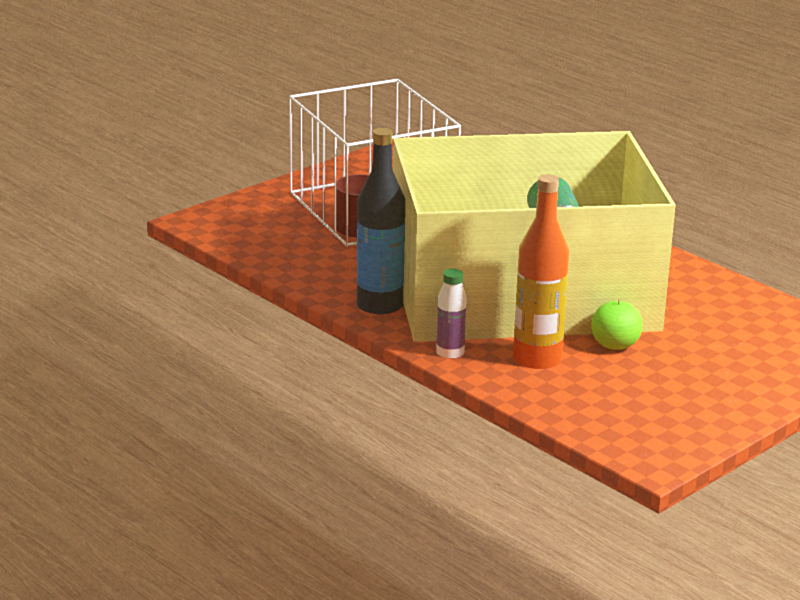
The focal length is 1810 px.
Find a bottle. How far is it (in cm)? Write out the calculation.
Position in the image: (541, 284)
Opposite edges: (517, 270), (567, 273)
Size in the image = sqrt((567 - 517)^2 + (273 - 270)^2) = 50 px
Actual size: about 7.5 cm
Distance = focal length * actual size / size in the image = 1810 * 7.5 / 50 = 271.5 cm
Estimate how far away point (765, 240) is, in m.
4.989
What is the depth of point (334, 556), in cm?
363.6
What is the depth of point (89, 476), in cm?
387.7
